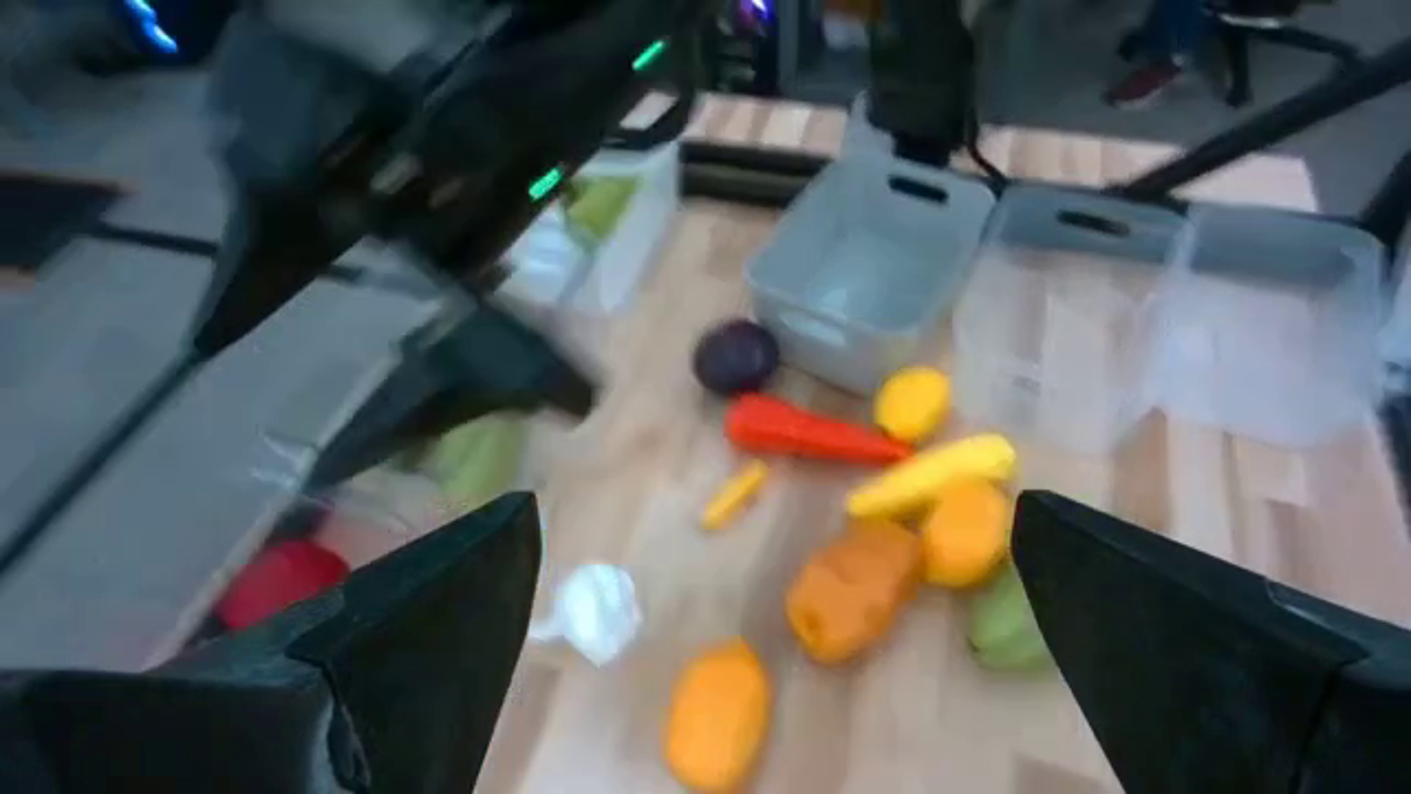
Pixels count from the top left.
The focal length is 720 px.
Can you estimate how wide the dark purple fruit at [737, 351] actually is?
6.1 cm
